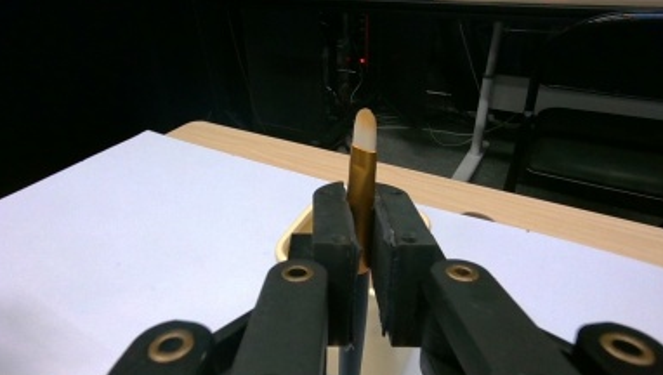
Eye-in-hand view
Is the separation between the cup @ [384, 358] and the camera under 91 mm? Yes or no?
No.
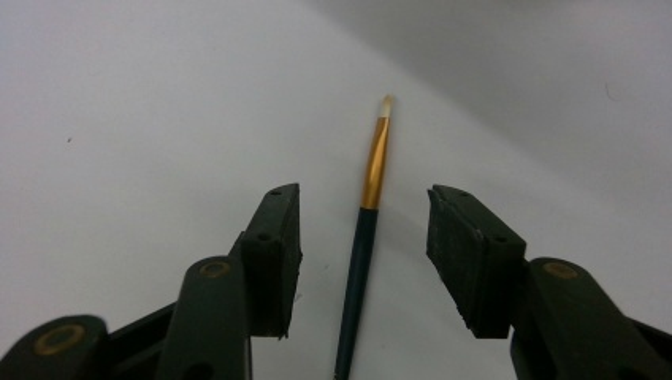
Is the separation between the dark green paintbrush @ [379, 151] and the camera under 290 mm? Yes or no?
Yes.
